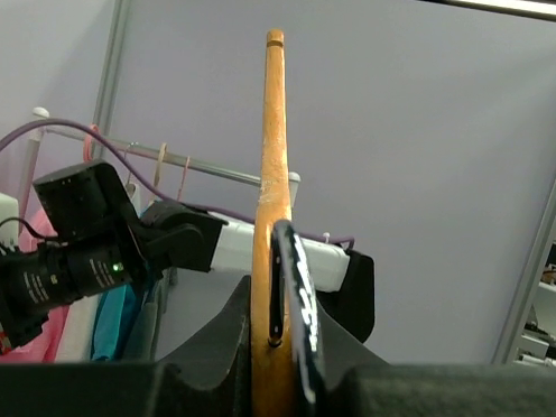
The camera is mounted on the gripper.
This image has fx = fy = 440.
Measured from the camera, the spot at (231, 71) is 101.3 cm away.
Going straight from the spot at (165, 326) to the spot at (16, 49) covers 67.5 cm.
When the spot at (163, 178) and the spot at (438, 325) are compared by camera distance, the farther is the spot at (163, 178).
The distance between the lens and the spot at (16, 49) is 85.7 cm.
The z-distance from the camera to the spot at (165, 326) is 107.0 cm.
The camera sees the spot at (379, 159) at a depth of 91.8 cm.
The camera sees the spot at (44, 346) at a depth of 65.5 cm.
